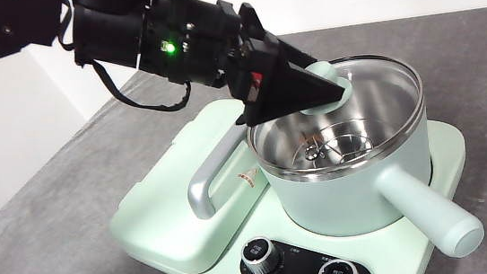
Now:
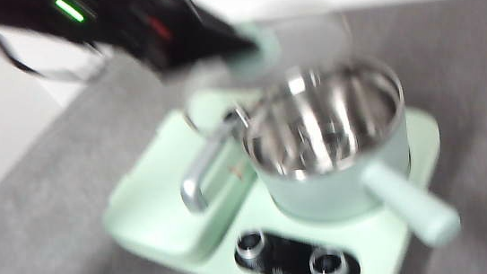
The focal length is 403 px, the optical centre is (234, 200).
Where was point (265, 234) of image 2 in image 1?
[274, 243]
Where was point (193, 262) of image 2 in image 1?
[198, 271]
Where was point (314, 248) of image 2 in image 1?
[324, 261]
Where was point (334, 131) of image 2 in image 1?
[350, 133]
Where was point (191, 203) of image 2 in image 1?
[198, 207]
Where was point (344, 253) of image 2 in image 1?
[357, 267]
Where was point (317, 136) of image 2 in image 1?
[331, 140]
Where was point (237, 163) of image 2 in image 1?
[249, 170]
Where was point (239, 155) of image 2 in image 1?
[251, 162]
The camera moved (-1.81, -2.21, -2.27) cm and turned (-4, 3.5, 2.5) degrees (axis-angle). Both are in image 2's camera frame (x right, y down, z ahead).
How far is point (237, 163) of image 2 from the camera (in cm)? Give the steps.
In image 1: (249, 170)
Lens distortion: small
Without the rotation = (249, 170) rotated by (4, -3.5, -2.5) degrees = (222, 141)
Disparity in y = 141 - 163 = -22 px
Pixels from centre = 141 - 200 = -59 px
Depth = (focal length · move down - pixels from centre · move ahead) / disparity = (403 · (-2.21) - (-59) · (-2.27)) / (-22) = (-890.63 - 133.93) / (-22) = -1024.56 / (-22) = 46.6 cm
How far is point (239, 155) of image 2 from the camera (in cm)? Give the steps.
In image 1: (251, 162)
Lens distortion: small
Without the rotation = (251, 162) rotated by (4, -3.5, -2.5) degrees = (224, 133)
Disparity in y = 133 - 155 = -22 px
Pixels from centre = 133 - 200 = -67 px
Depth = (focal length · move down - pixels from centre · move ahead) / disparity = (403 · (-2.21) - (-67) · (-2.27)) / (-22) = (-890.63 - 152.09) / (-22) = -1042.72 / (-22) = 47.4 cm
